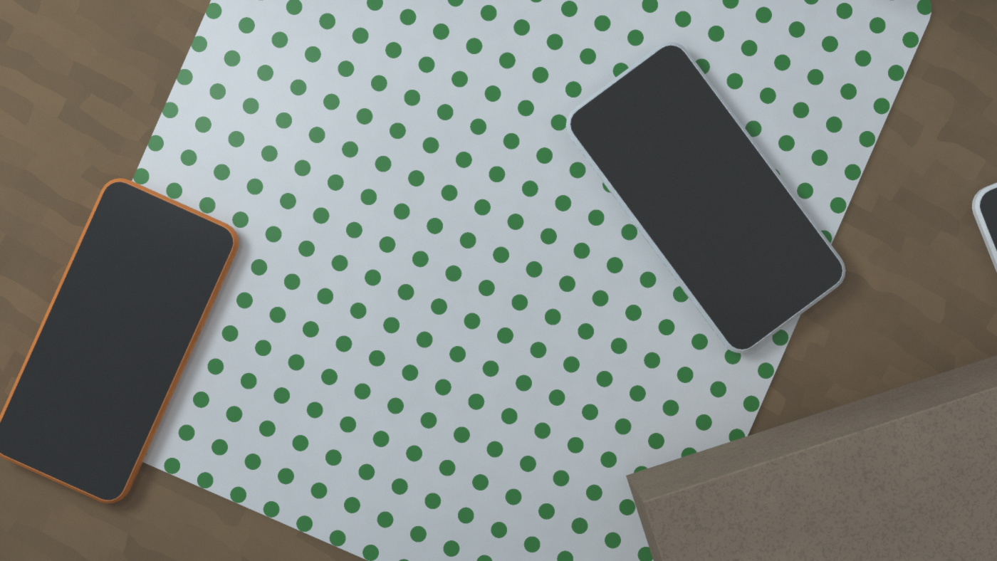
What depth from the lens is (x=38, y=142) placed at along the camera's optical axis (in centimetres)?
76.0

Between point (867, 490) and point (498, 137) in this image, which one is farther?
point (498, 137)

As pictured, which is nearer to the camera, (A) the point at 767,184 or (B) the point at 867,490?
(B) the point at 867,490

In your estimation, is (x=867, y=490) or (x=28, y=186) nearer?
(x=867, y=490)

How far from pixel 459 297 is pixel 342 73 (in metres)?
0.131

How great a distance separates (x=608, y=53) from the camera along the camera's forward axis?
75.9 centimetres

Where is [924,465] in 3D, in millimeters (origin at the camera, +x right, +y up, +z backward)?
(195, -85, -668)

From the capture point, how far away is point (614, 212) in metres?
0.759

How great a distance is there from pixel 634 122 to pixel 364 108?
14.0cm

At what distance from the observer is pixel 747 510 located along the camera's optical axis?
0.668 m

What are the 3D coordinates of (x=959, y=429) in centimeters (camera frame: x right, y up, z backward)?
(21.1, -6.8, -66.8)

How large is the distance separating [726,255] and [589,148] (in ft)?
0.294

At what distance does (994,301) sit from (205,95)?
424 mm

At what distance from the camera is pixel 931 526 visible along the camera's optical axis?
2.192ft

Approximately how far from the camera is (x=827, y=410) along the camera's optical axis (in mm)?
757

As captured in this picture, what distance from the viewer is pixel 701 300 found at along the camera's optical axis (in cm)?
75.0

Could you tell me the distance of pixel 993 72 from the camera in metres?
0.760

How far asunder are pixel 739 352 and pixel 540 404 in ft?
0.347

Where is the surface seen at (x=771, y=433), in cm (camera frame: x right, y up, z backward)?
(13.8, -7.8, -74.0)

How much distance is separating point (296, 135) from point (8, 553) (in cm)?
26.4

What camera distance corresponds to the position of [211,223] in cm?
75.0
